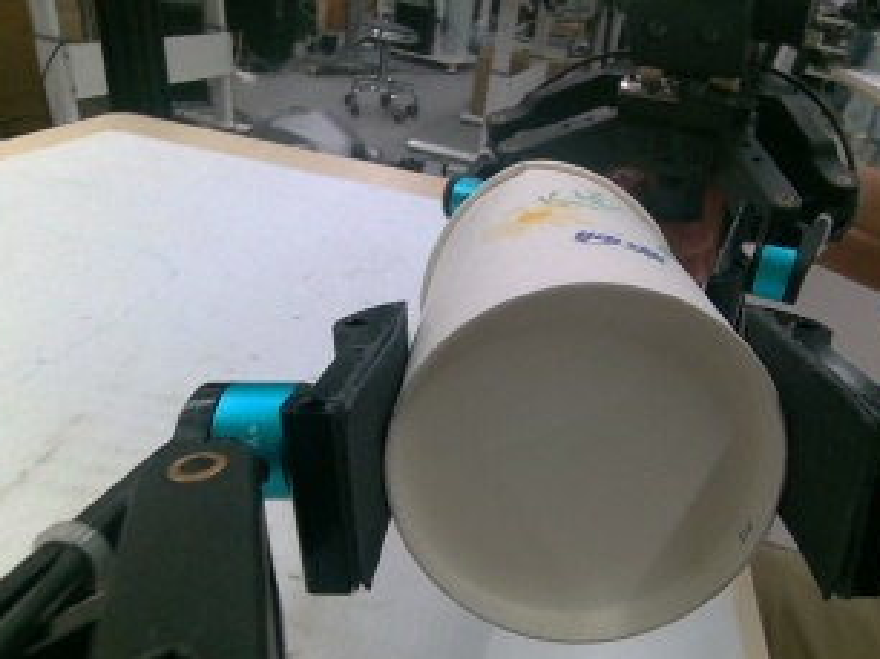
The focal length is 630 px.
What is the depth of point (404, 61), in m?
4.365
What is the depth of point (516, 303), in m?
0.074
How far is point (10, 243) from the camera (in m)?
0.356
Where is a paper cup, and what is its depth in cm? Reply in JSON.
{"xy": [588, 441], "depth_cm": 8.1}
